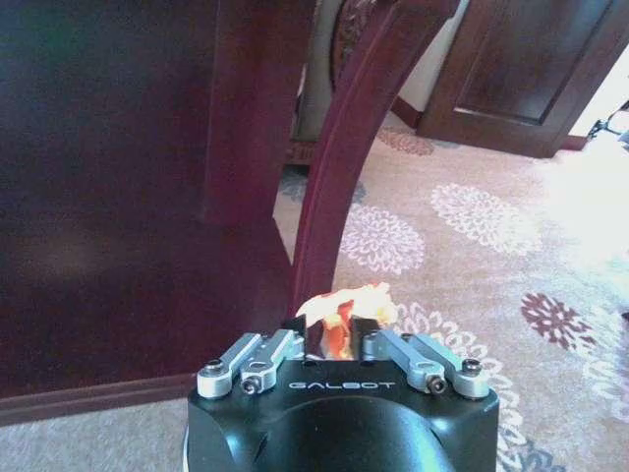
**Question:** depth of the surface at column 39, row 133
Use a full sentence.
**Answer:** The image puts the surface at column 39, row 133 at a depth of 71.1 cm.

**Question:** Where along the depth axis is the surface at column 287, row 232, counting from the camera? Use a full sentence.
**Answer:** From the viewpoint of this photo, the surface at column 287, row 232 is 111.1 cm away.

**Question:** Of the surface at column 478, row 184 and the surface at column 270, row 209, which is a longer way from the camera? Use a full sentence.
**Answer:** Of the two, the surface at column 478, row 184 and the surface at column 270, row 209, the farther is the surface at column 478, row 184.

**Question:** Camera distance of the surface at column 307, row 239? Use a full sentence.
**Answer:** In camera coordinates, the surface at column 307, row 239 has a depth of 60.5 cm.

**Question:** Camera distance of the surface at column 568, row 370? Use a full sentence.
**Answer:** In camera coordinates, the surface at column 568, row 370 has a depth of 95.3 cm.

